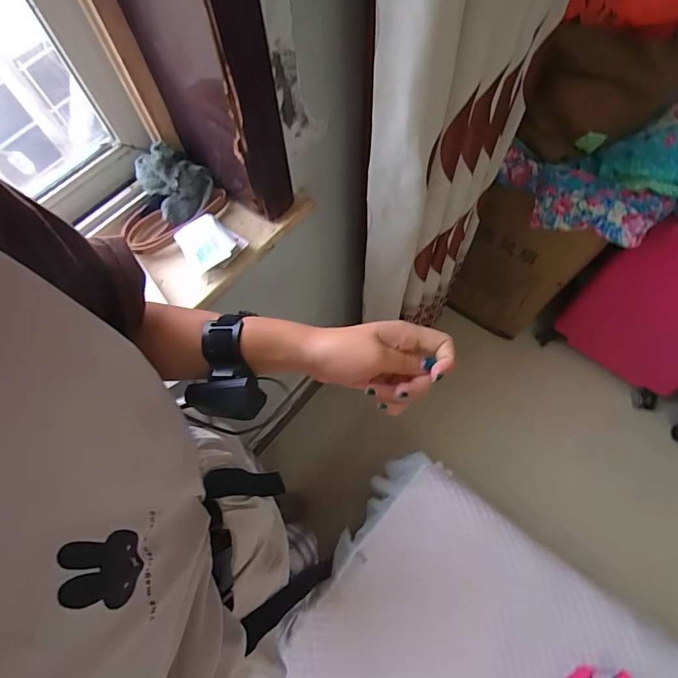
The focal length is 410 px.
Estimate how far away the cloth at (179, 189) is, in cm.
64.8
